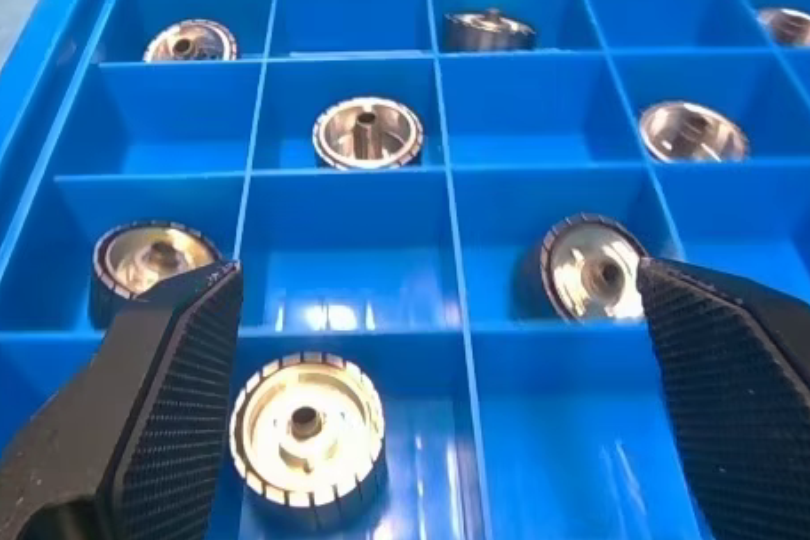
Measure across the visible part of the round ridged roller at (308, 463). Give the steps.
True size ≈ 3.7 cm
Edges: (304, 352), (311, 530)
Apparent size = √((311 - 304)² + (530 - 352)²) = 178 px
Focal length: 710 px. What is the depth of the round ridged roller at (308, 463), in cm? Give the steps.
Depth = focal length · true size / apparent size = 710 · 3.7 / 178 = 14.8 cm
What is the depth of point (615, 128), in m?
0.206
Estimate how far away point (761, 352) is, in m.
0.073
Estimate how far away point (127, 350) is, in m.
0.073
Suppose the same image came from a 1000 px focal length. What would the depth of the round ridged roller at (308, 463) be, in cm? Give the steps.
Depth = focal length · true size / apparent size = 1000 · 3.7 / 178 = 20.8 cm
